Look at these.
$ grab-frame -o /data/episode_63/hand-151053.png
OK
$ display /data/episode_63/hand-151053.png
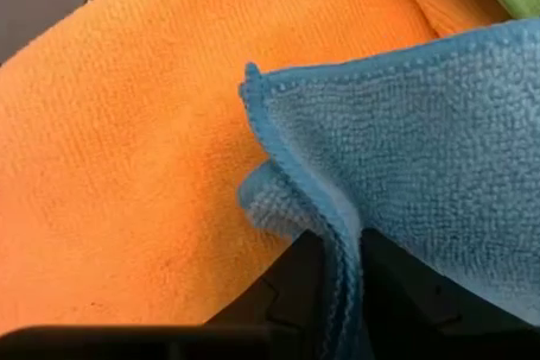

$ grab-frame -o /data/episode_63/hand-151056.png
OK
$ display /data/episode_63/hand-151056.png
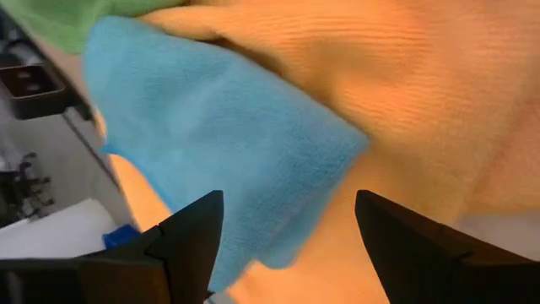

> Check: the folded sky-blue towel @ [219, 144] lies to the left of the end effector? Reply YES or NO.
YES.
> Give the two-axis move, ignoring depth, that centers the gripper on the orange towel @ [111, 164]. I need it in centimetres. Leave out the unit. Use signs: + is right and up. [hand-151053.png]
[-7, 2]
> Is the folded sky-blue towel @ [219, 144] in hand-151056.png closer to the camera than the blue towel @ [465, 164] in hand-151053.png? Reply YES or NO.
NO.
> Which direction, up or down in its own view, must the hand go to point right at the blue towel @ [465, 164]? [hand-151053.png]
up
